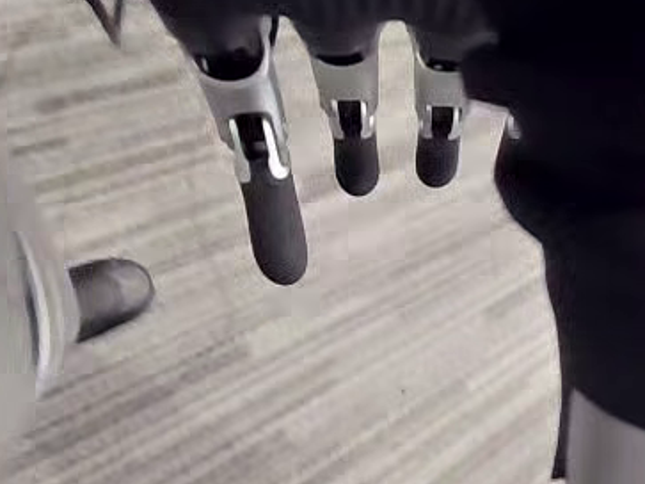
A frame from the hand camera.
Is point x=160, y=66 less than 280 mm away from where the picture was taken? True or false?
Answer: False.
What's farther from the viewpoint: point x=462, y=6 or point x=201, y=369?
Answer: Point x=201, y=369.
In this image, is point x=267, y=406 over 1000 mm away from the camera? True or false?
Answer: False.
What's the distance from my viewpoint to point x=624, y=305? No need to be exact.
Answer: ~61 mm.
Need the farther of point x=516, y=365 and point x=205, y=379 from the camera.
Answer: Point x=516, y=365.
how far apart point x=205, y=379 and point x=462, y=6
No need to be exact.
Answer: ~614 mm.
